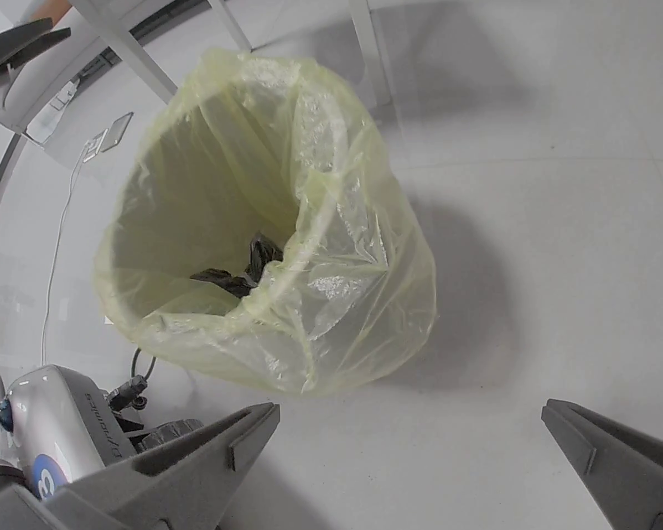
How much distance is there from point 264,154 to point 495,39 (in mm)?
562

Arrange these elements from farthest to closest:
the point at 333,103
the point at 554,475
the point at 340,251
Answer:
the point at 554,475 > the point at 333,103 > the point at 340,251

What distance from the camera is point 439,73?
45.3 centimetres

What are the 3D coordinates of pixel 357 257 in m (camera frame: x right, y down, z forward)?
(0.011, -0.003, 0.126)

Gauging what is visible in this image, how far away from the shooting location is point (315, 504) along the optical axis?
1.088 feet

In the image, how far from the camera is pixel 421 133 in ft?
1.399

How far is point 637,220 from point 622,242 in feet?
0.172

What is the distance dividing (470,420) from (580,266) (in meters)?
0.252

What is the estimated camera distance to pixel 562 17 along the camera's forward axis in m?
0.400

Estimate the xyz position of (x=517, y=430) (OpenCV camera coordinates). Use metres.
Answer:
(0.213, 0.204, 0.267)

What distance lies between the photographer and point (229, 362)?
0.144 metres

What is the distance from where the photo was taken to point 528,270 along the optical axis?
31.3cm

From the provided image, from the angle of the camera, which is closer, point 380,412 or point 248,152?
point 248,152

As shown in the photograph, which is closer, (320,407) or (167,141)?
(167,141)

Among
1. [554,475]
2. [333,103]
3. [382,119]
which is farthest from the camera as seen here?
[382,119]

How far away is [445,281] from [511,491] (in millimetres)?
287

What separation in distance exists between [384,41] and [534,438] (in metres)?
0.776

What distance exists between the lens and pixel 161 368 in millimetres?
485

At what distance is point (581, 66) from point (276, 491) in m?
0.919

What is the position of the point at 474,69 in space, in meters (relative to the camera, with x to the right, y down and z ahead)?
(0.250, -0.376, 0.431)

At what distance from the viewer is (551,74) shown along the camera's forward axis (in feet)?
1.223

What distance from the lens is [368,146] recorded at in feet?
0.536

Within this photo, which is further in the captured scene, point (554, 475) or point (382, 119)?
point (382, 119)
